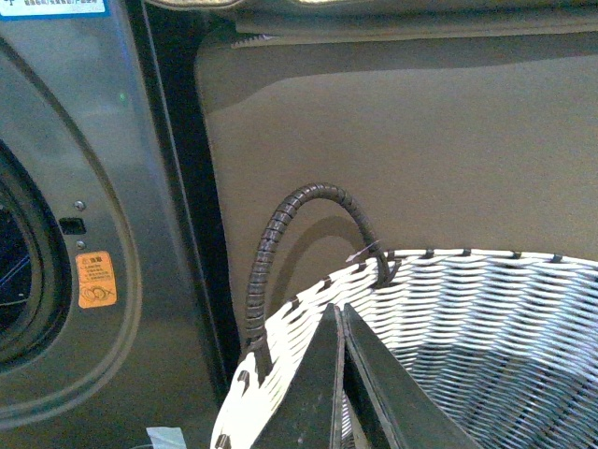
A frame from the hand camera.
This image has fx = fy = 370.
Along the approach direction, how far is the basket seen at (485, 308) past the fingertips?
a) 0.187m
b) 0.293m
a
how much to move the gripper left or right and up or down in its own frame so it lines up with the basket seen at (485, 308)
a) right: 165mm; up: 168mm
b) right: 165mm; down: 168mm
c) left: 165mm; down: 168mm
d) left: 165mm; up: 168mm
b
